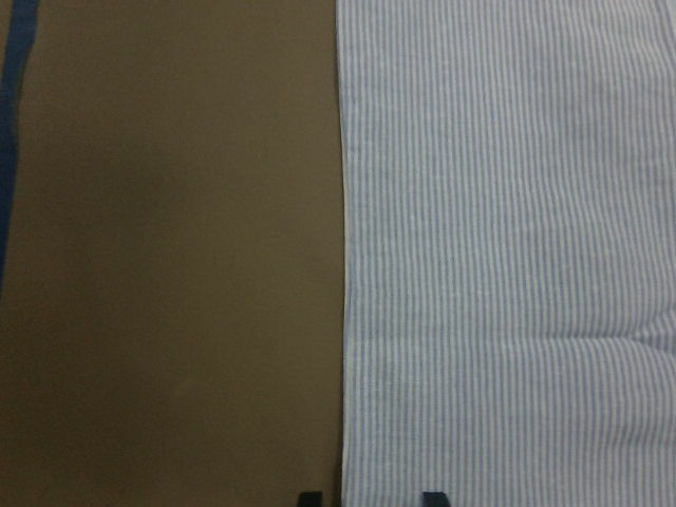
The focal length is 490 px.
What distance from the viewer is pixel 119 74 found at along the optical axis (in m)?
0.181

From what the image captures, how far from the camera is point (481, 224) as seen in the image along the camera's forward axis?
17.7cm

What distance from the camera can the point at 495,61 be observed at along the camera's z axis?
18.9cm

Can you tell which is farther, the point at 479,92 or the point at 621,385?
the point at 479,92

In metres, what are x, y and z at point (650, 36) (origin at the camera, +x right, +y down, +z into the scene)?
(0.124, -0.087, 0.194)

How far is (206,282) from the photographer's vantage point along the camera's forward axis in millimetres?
169

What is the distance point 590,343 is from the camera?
17.1cm

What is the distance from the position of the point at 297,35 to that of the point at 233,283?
98 millimetres

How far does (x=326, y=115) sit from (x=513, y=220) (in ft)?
0.257

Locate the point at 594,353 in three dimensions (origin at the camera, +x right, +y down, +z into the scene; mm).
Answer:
(88, 33, 169)

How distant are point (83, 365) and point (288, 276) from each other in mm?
73

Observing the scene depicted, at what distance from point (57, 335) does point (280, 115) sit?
10.8cm

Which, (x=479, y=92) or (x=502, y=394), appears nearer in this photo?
(x=502, y=394)

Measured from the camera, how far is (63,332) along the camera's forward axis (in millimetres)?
163

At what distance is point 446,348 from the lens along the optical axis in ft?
0.555

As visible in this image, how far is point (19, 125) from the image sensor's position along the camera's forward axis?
0.175 metres

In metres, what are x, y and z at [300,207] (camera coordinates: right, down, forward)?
(-0.014, -0.017, 0.176)

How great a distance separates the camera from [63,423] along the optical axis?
6.20 inches

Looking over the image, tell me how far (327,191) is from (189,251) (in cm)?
5.3

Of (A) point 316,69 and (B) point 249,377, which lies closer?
(B) point 249,377

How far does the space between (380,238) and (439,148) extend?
0.041 m
